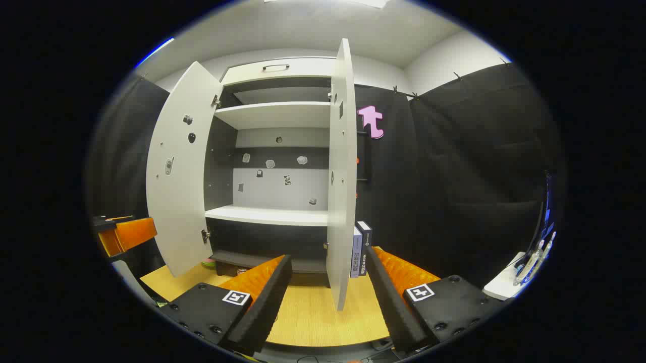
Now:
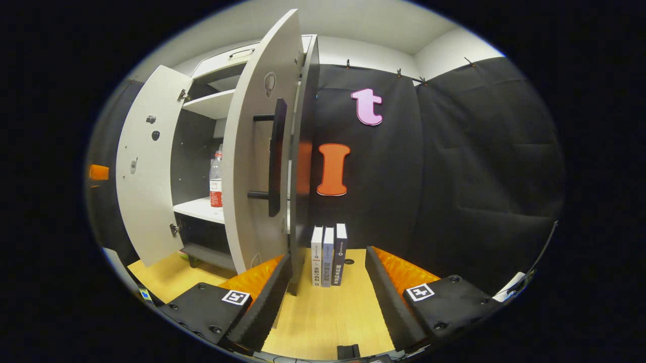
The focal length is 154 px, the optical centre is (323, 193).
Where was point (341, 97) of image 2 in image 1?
hidden
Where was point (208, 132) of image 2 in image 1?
[231, 142]
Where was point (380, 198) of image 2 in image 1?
[385, 200]
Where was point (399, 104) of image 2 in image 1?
[397, 119]
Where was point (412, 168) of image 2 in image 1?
[409, 173]
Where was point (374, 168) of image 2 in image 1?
[379, 175]
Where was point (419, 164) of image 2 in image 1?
[414, 170]
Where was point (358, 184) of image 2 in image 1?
[367, 190]
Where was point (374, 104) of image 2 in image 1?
[376, 119]
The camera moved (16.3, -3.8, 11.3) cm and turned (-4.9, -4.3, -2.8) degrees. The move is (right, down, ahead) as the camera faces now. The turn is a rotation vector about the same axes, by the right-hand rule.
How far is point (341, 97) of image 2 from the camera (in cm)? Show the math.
In image 1: hidden, so can't triangulate
Depth by eye ≈ 67.3 cm
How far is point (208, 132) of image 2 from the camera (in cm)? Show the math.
In image 1: (231, 142)
Lens distortion: too large to triangulate
Depth by eye ≈ 52.7 cm
